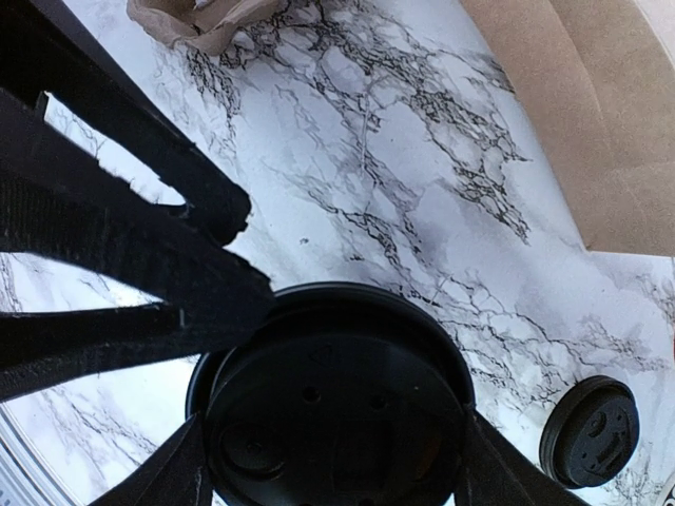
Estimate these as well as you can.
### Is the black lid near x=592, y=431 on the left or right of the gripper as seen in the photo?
right

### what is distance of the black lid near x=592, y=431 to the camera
about 18.4 centimeters

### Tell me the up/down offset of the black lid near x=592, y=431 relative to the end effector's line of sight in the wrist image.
down: 10.6 centimeters

